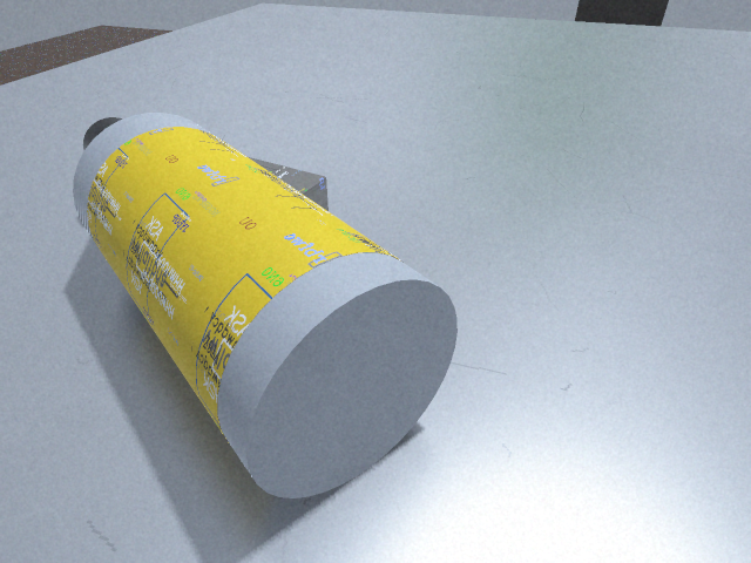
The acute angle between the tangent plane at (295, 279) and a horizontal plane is 17 deg.
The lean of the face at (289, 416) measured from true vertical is 0 deg.
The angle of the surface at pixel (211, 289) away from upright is 50 deg.
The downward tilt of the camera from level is 37 deg.
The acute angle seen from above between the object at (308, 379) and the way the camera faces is 39 deg.
